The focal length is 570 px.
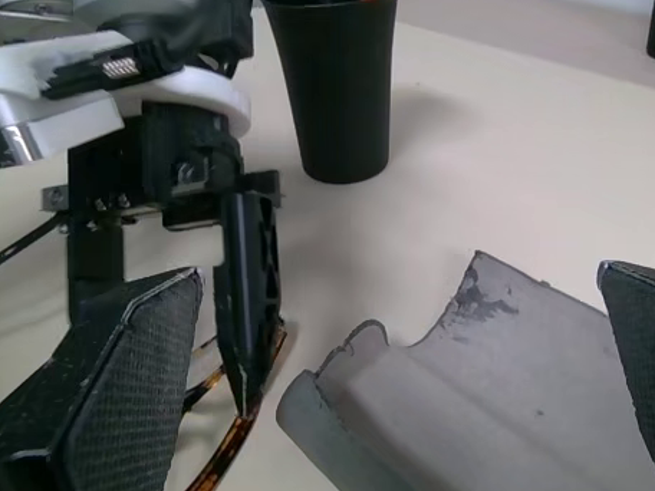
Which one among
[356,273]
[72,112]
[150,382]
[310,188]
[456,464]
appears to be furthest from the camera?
[310,188]

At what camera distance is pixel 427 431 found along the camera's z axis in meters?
0.216

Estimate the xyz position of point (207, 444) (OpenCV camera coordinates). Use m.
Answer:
(-0.047, 0.079, 0.223)

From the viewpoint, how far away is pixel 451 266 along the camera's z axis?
0.962 ft

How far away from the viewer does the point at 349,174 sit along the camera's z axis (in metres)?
0.373

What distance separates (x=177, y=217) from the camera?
0.721 feet

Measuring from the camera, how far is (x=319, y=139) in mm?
358

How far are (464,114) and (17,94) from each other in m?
0.363

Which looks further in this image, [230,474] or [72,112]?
[230,474]

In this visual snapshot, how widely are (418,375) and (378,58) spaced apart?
0.630 ft

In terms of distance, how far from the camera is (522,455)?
0.667 ft

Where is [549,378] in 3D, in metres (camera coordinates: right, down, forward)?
(0.092, 0.055, 0.229)

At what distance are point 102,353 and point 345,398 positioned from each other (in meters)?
0.176

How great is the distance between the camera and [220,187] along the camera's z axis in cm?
20.0

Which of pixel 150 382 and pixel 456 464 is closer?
pixel 150 382

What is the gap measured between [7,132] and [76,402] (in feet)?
0.344

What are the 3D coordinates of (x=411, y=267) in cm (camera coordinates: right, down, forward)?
(4.5, 1.2, 29.6)

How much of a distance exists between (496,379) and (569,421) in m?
0.032

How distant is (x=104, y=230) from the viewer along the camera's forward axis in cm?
21.7

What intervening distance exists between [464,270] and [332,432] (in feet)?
0.398

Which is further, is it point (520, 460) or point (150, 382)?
point (520, 460)

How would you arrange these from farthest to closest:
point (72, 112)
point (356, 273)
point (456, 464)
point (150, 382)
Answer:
point (356, 273) > point (456, 464) > point (72, 112) > point (150, 382)

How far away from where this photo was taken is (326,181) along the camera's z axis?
38.0 cm
